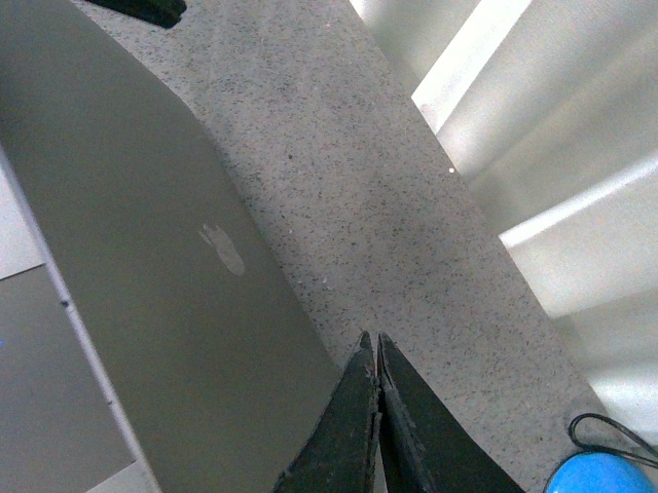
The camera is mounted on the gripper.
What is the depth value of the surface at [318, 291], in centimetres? Roughly 32.3 centimetres.
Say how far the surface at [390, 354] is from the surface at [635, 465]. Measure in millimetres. Roughly 389 millimetres.
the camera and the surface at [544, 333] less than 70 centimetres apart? Yep.
